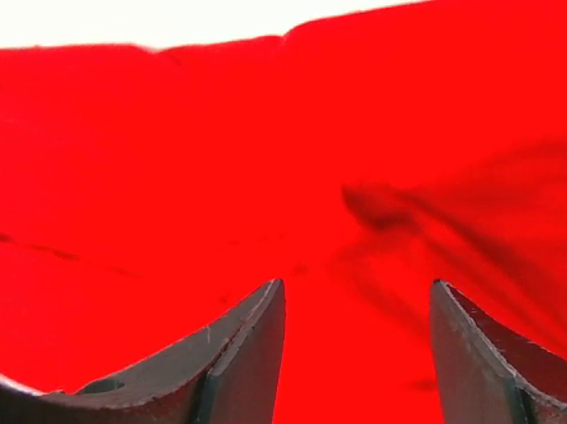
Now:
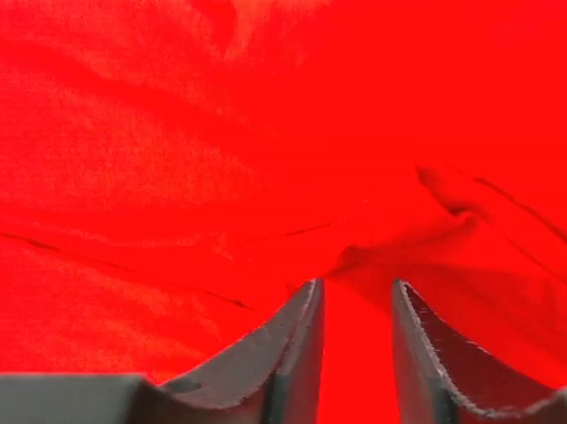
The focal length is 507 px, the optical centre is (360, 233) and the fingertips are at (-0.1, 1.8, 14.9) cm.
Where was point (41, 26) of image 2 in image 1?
[31, 77]
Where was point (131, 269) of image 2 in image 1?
[117, 270]
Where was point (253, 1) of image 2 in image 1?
[212, 56]
